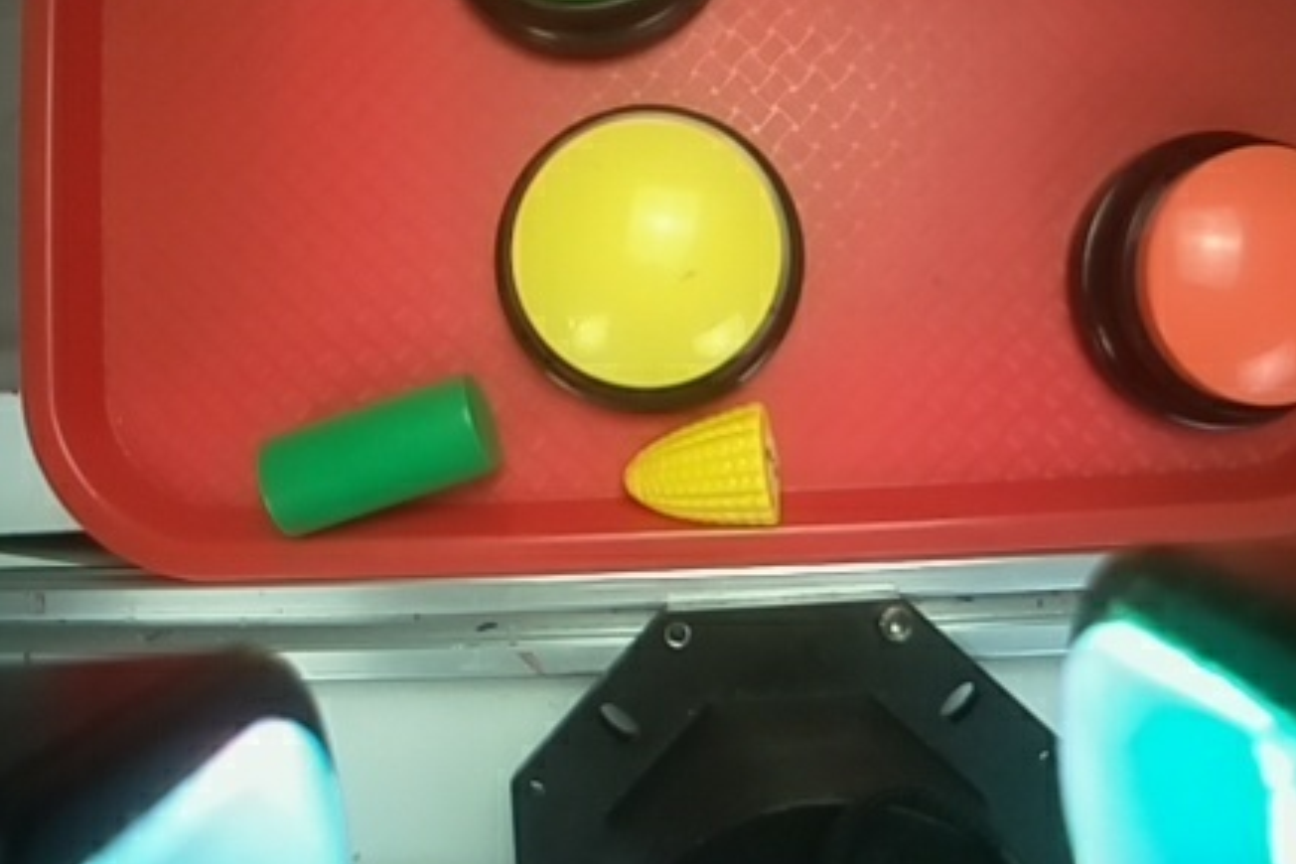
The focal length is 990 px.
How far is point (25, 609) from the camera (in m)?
0.292
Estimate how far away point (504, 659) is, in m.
0.290
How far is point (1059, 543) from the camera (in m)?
0.287
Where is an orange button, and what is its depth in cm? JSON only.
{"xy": [1261, 272], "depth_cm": 26.5}
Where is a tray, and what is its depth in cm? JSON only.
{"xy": [165, 72], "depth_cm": 29.4}
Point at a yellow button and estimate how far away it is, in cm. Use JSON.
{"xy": [650, 254], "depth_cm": 26.4}
